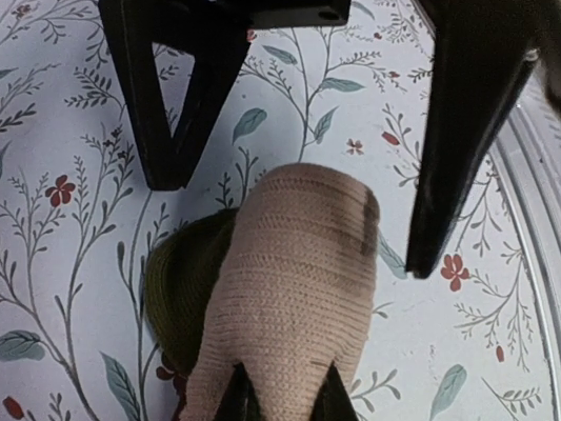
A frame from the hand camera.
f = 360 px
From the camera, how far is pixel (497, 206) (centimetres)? 18.7
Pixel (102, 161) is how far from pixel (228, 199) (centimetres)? 6.0
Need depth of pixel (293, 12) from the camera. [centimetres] 11.9
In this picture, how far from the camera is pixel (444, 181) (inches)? 2.6
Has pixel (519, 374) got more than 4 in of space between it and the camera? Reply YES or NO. YES
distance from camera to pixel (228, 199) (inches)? 5.9
